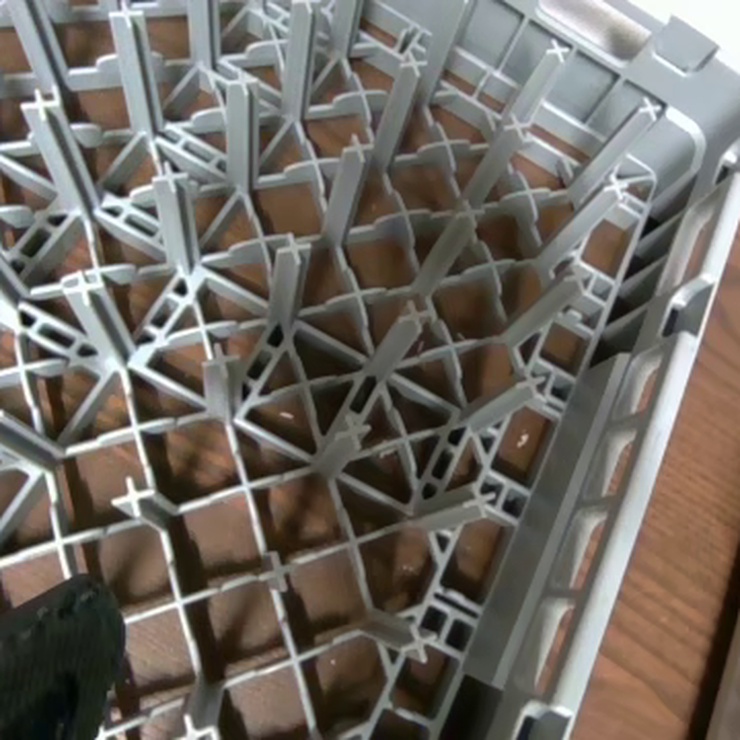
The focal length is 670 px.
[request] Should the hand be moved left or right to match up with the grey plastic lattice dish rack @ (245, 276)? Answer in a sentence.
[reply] Aligning the TCP with the grey plastic lattice dish rack requires a shift to the left.
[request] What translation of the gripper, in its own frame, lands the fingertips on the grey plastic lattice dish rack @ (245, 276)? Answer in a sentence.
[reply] Move 9.2 cm to the left, 3.2 cm down and 24.7 cm forward.
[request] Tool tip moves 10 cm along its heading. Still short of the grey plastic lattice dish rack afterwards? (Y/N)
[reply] Y
